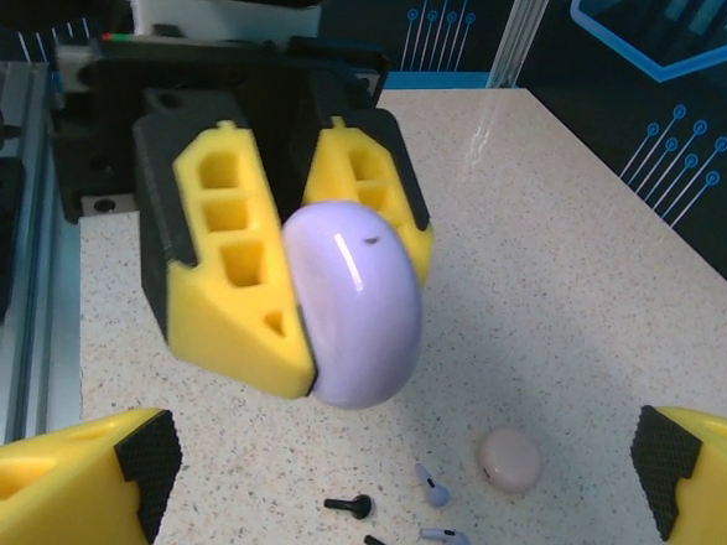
> Please say which way the closed pale pink round case at pixel x=509, y=461 must be moved horizontally for it to be centred in this photo.
left
> Is the gripper on the left-hand side of the black earbud at pixel x=349, y=503? (Y/N)
N
